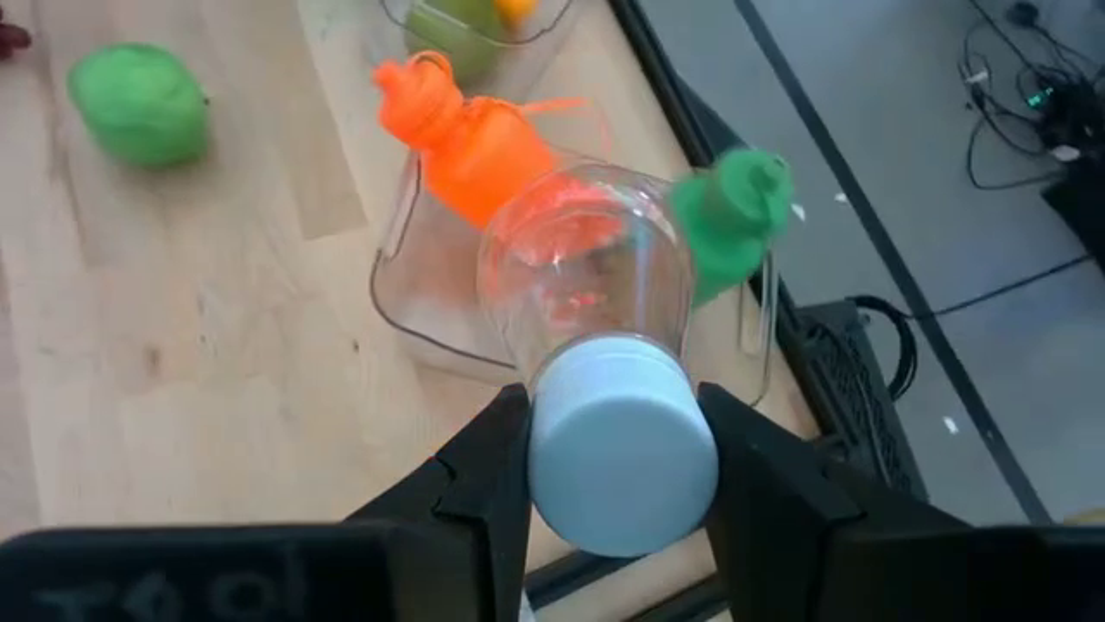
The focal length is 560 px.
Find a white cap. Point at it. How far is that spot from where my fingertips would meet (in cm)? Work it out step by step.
Where the fingertips would meet: pixel (608, 405), depth ≈ 10.9 cm
White cap: pixel (624, 451), depth ≈ 8.4 cm
Forward = object depth − fingertip depth = 8.4 − 10.9 = -2.5 cm
Right of the fingertips ≈ 0.0 cm
Down from the fingertips ≈ 0.3 cm
Straight-line distance = √(forward² + right² + down²) = √((-2.5)² + 0.0² + 0.3²) = 2.5 cm
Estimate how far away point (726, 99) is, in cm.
172.8
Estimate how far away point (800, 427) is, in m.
0.465
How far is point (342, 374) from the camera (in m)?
0.399
